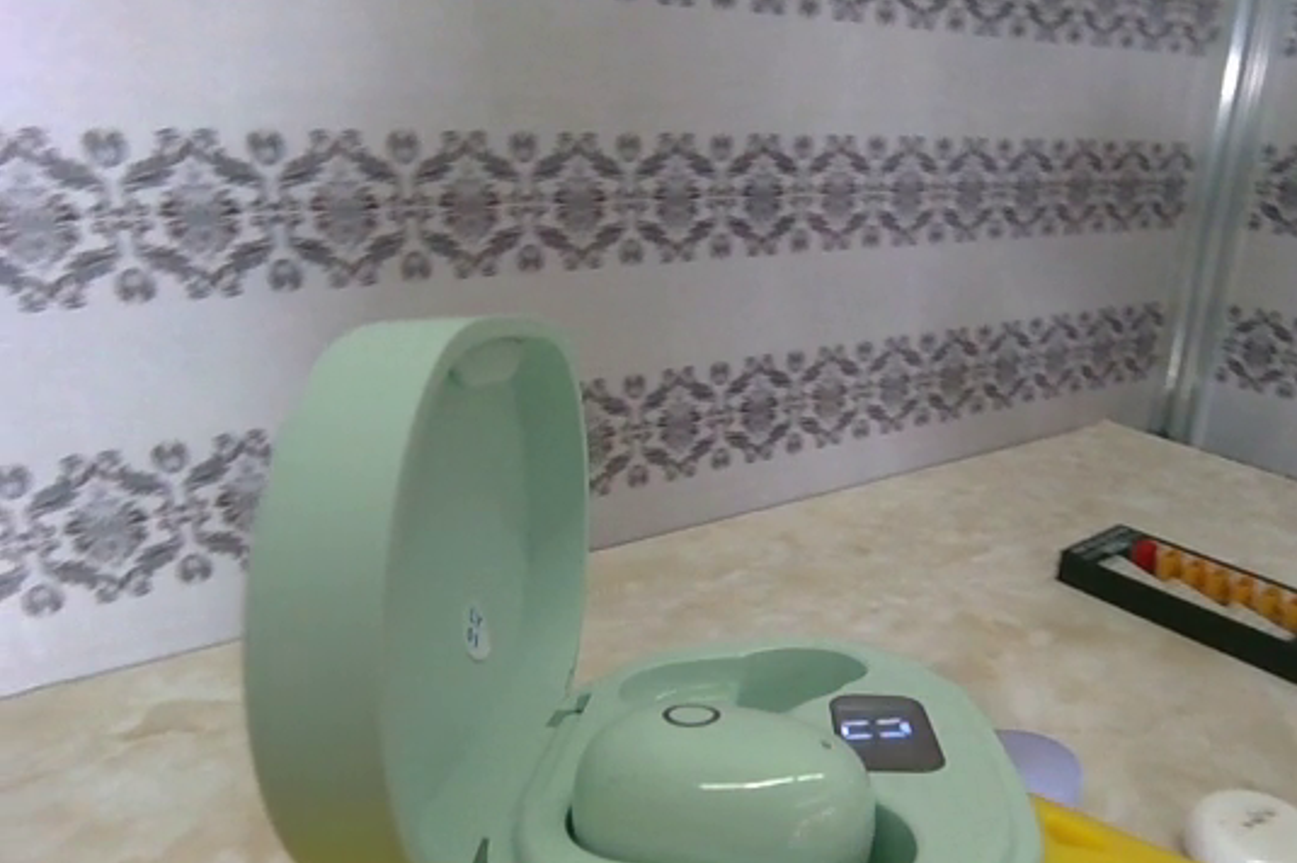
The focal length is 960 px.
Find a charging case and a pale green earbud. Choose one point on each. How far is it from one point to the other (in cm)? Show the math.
Charging case: at (478, 735), depth ≈ 8.0 cm
Pale green earbud: at (755, 796), depth ≈ 6.1 cm
Offset across the image ≈ 2.3 cm
Depth offset = 8.0 - 6.1 = 1.9 cm
Total distance = √(offset across the image² + depth offset²) = √(2.3² + 1.9²) = 3.0 cm
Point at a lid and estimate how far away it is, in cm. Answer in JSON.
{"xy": [478, 614], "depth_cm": 8.5}
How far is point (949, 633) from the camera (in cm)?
50.0
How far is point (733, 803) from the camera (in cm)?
6.1
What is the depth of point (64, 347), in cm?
39.6
